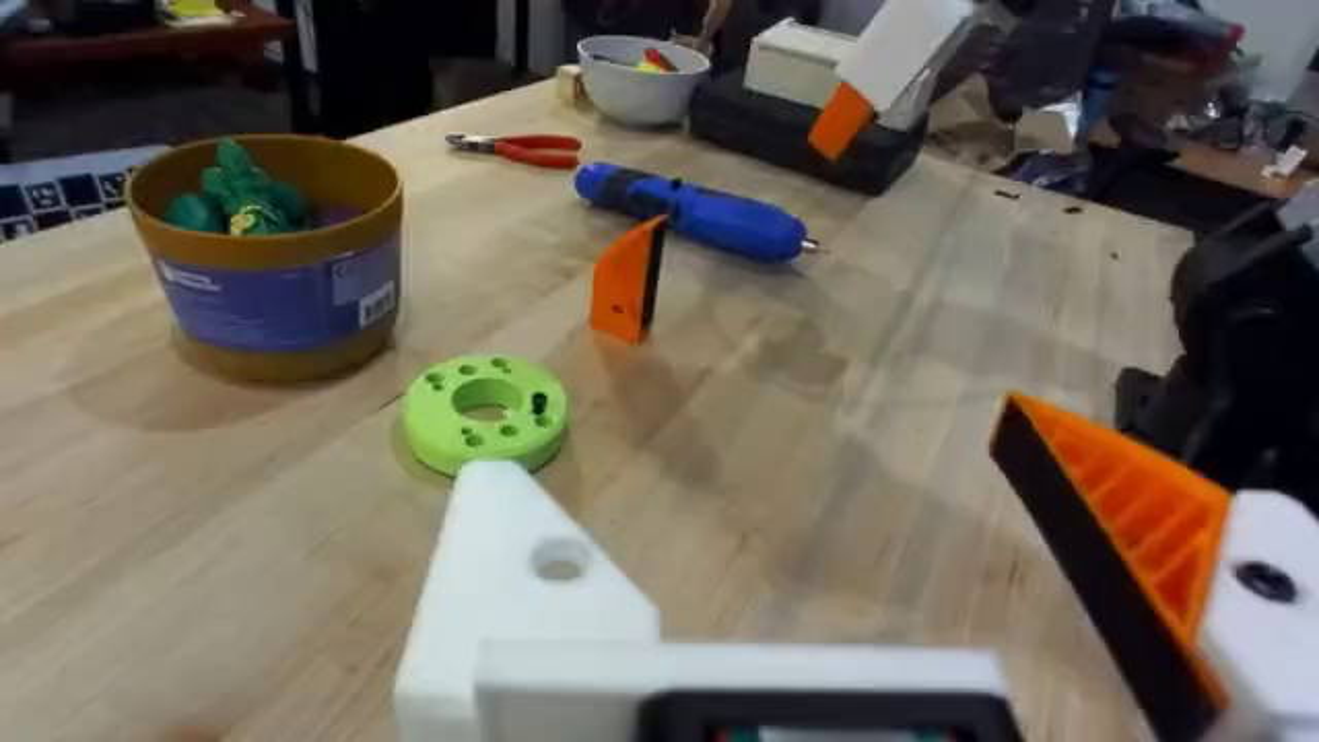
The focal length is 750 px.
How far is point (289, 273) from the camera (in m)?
0.38
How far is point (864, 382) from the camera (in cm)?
50.4
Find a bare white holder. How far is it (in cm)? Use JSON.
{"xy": [516, 598], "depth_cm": 12.5}
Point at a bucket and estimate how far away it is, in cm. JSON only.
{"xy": [271, 250], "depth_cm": 36.5}
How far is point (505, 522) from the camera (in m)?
0.14
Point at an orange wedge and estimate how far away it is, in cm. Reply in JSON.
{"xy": [1124, 526], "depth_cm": 16.2}
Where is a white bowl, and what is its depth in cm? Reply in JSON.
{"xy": [641, 79], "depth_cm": 80.3}
